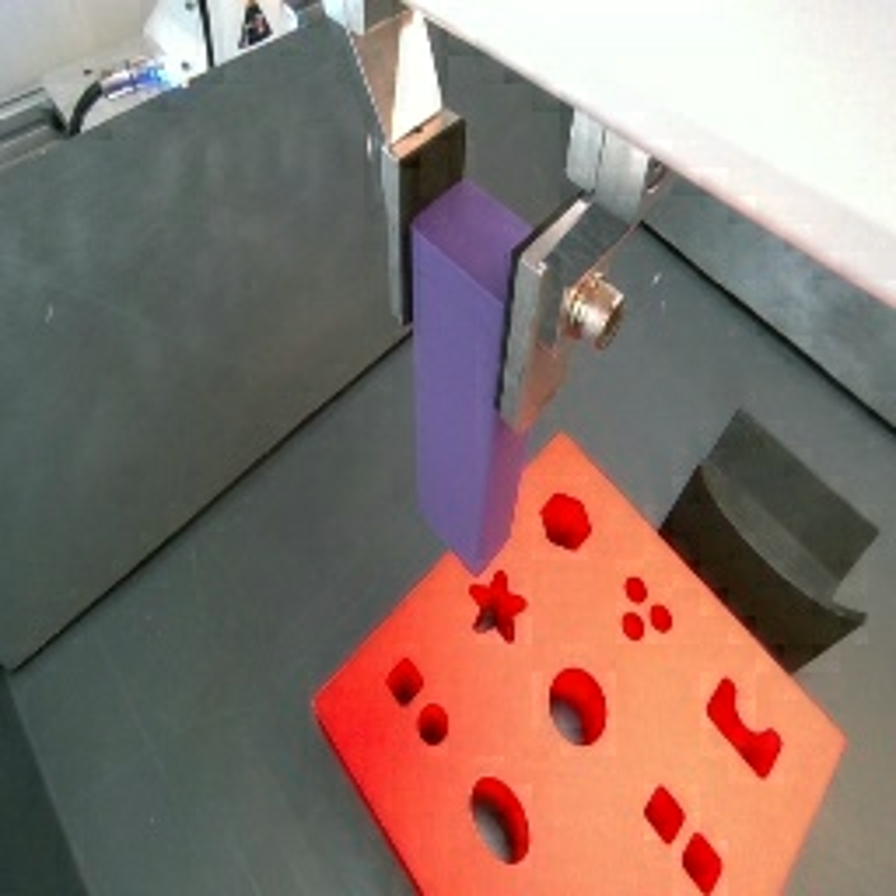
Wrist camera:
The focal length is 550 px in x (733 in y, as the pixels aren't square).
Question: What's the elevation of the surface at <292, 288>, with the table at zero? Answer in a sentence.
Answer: It's 6.3 centimetres up.

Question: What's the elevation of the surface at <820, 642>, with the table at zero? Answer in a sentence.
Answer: It's 3.9 centimetres up.

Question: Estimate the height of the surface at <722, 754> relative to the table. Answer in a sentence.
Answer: It's 4.9 centimetres up.

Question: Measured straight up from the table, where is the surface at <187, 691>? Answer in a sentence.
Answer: Its height is 0.0 centimetres.

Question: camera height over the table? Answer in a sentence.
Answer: The camera is at 38.0 centimetres.

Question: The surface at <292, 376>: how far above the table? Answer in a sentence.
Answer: Its height is 2.8 centimetres.

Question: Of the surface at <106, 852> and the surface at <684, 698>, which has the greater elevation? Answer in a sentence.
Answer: The surface at <684, 698> is higher.

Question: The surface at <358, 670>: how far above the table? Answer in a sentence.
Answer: It's 4.9 centimetres up.

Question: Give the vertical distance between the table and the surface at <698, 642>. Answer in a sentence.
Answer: It's 4.9 centimetres up.

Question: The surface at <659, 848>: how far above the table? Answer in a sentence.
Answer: Its height is 4.9 centimetres.

